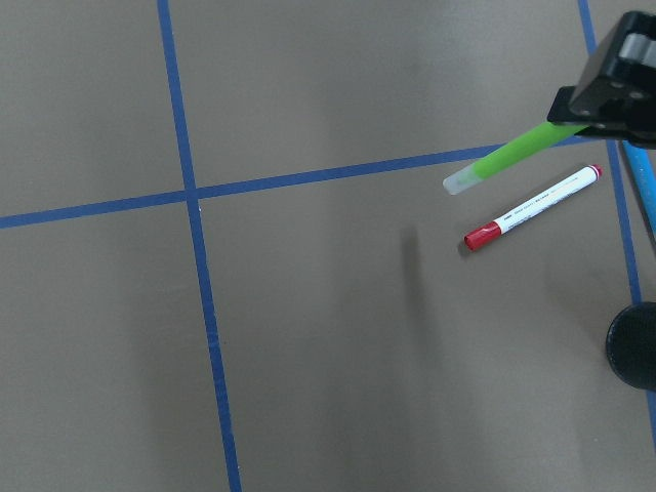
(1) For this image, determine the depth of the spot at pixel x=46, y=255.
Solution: 42.4 cm
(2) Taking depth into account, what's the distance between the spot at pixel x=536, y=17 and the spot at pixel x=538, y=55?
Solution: 3.7 cm
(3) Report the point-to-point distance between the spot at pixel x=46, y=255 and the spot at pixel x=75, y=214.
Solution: 4.4 cm
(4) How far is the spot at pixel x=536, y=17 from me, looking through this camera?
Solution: 45.8 cm
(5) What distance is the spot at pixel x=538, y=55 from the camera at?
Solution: 45.7 cm
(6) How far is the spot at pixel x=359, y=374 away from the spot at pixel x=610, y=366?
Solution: 23.9 cm
